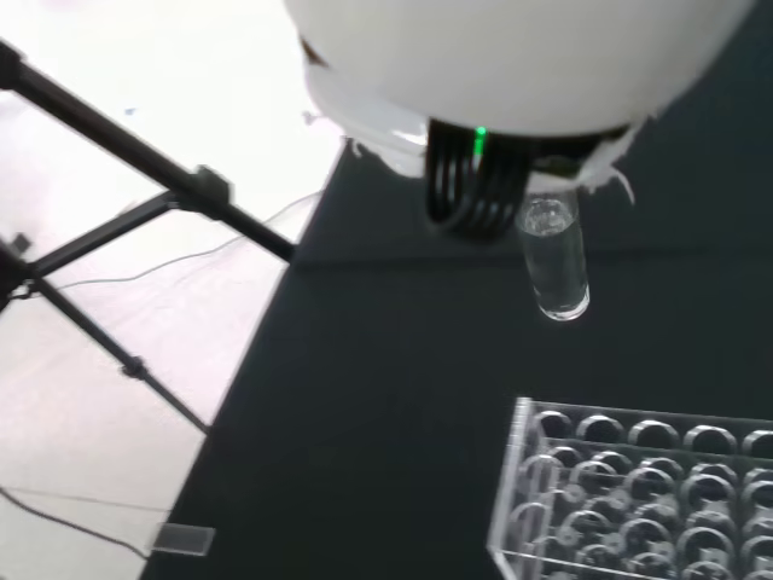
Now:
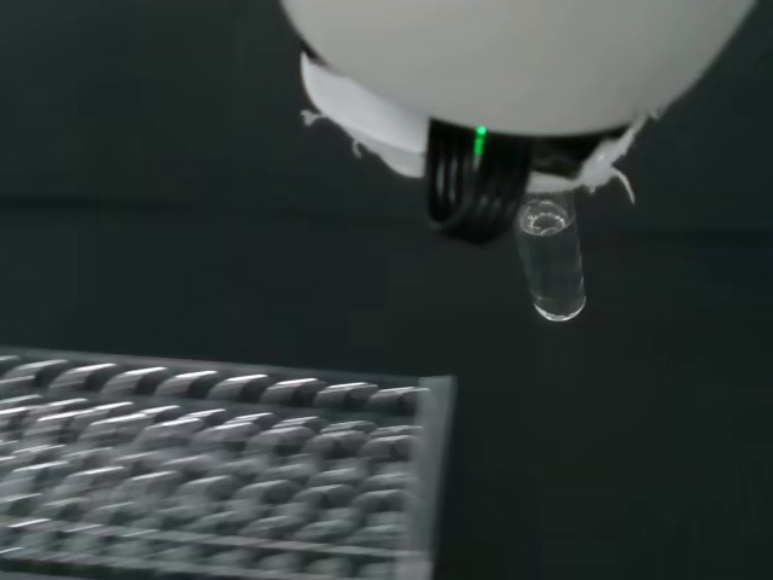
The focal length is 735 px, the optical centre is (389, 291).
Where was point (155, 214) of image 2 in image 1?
[683, 258]
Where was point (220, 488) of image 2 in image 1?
out of view
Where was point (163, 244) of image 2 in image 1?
[703, 289]
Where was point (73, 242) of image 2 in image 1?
[607, 292]
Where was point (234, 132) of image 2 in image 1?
[745, 163]
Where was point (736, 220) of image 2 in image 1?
out of view
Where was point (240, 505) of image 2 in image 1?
out of view
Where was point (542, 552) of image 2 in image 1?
out of view
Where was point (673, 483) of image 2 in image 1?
out of view
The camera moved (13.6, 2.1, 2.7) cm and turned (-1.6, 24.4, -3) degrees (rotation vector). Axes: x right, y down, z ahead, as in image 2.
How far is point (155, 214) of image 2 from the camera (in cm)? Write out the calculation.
Same point in image 1: (683, 258)
Lens distortion: small
Without the rotation = (683, 258) rotated by (1.6, -24.4, 3) degrees = (358, 247)
Shift in x = 358 - 155 = 203 px
Pixels from centre = 358 - 389 = -31 px
Depth = (focal length · move right - pixels from centre · move ahead) / shift = (735 · 13.6 - (-31) · 2.7) / 203 = (9996 - (-83.7)) / 203 = 10079.7 / 203 = 49.7 cm
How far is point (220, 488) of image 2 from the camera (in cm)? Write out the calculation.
Same point in image 1: out of view, so can't triangulate
Depth by eye ≈ 37.5 cm
